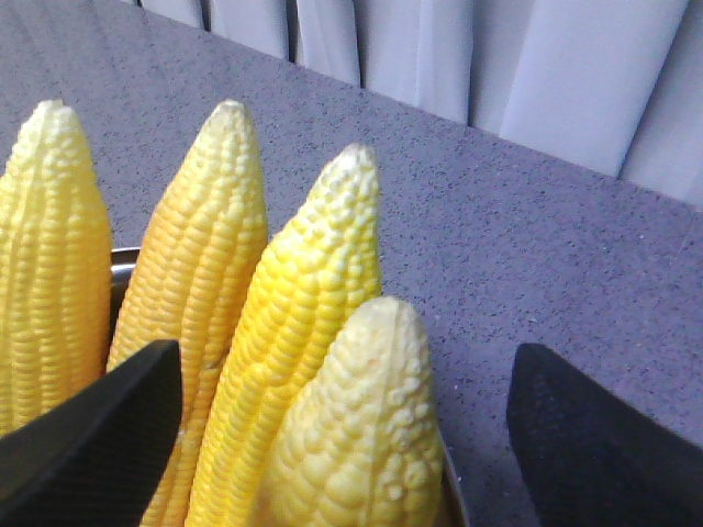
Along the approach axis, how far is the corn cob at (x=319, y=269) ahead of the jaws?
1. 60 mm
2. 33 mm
2. 33 mm
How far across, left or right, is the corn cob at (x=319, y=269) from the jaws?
8 mm left
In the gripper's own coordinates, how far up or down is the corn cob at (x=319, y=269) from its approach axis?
13 mm up
